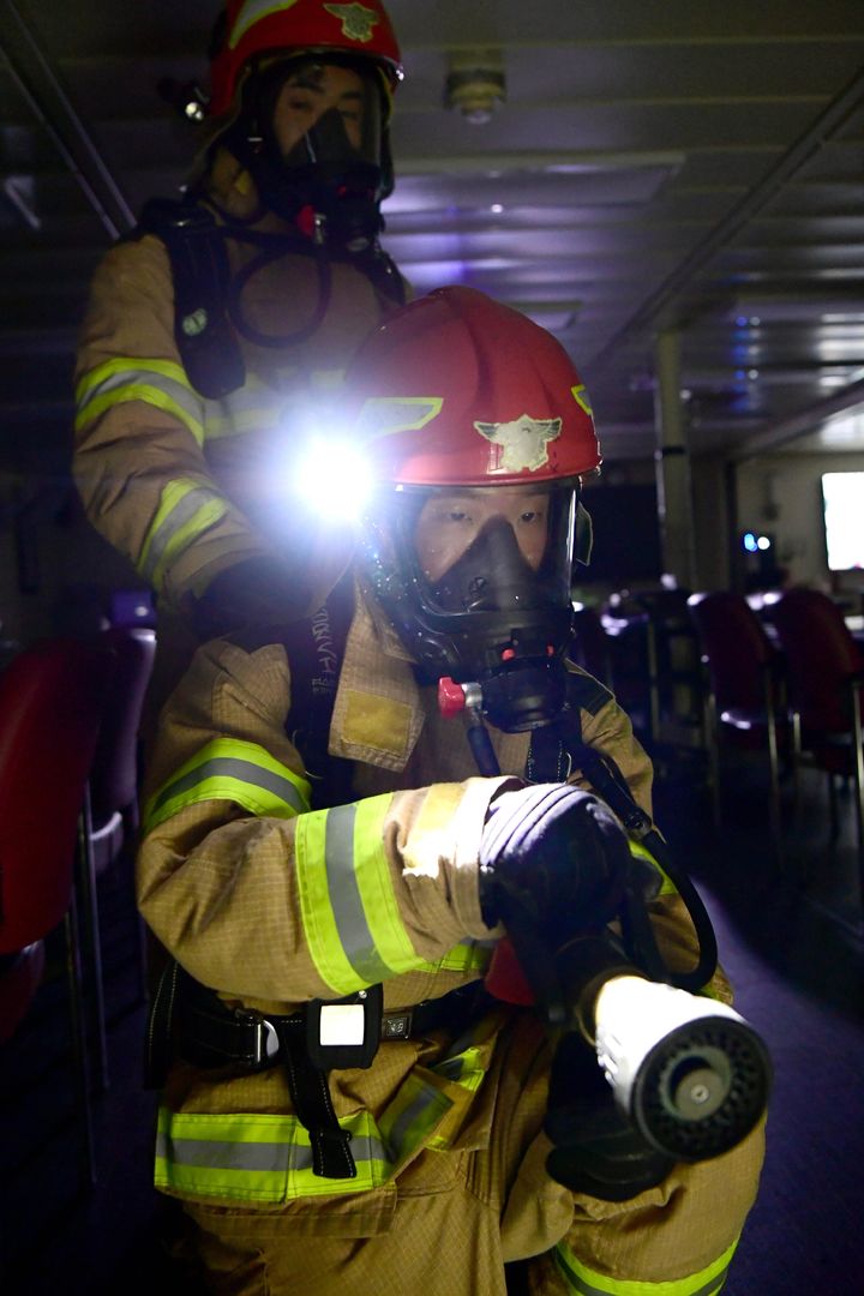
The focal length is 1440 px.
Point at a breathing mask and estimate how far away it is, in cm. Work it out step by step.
Position in the image: (483, 599)
Edges: (414, 490), (552, 715)
Size in the image = sqrt((552 - 414)^2 + (715 - 490)^2) = 264 px
Real size ≈ 23.4 cm
Depth = focal length * real size / size in the image = 1440 * 23.4 / 264 = 127.6 cm
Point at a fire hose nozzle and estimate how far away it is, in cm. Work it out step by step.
Position in the image: (681, 1066)
Edges: (603, 984), (745, 1134)
Size in the image = sqrt((745 - 603)^2 + (1134 - 984)^2) = 207 px
Real size ≈ 12.5 cm
Depth = focal length * real size / size in the image = 1440 * 12.5 / 207 = 87.0 cm
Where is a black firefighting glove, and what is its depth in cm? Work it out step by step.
Position in the image: (550, 876)
Edges: (550, 1021), (557, 783)
Size in the image = sqrt((557 - 550)^2 + (1021 - 783)^2) = 238 px
Real size ≈ 16.2 cm
Depth = focal length * real size / size in the image = 1440 * 16.2 / 238 = 98.0 cm
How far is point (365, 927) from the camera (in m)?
1.03
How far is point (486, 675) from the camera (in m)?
1.25
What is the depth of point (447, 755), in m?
1.32
